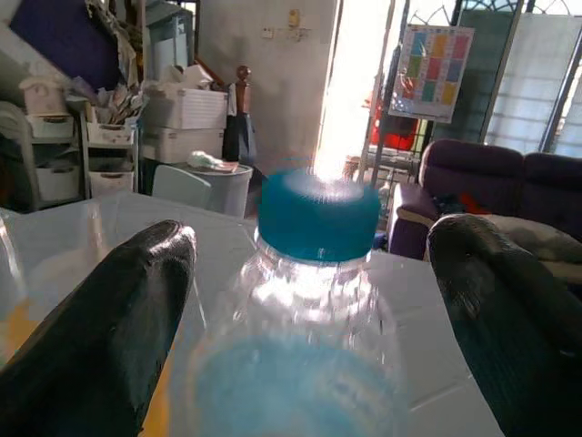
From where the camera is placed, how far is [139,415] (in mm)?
72

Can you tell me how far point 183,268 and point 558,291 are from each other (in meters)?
0.076

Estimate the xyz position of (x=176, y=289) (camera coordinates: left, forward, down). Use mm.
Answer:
(26, 85, 17)

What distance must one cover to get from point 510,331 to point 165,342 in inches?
2.71

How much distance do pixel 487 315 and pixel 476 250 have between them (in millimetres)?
13

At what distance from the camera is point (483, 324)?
0.075m

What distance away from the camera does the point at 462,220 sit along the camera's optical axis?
8.9 cm

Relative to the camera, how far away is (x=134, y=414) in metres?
0.068

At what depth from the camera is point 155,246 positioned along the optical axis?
8.0 centimetres

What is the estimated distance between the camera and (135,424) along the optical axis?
0.070 meters

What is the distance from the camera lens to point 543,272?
68 mm

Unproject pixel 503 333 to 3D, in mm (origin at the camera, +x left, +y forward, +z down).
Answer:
(-40, 69, 22)

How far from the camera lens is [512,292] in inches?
2.62

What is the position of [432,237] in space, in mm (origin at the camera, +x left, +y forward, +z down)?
(-38, 98, 6)

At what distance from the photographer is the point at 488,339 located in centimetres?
7.4
